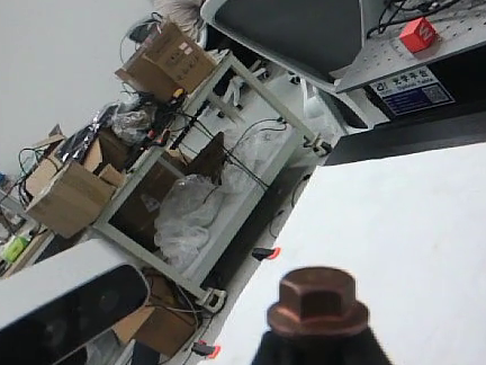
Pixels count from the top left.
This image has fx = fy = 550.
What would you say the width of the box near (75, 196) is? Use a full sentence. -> To fit around the box near (75, 196), the fingers should spread 16.3 cm.
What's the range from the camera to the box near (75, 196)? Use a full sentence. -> From the viewpoint of this photo, the box near (75, 196) is 169.2 cm away.
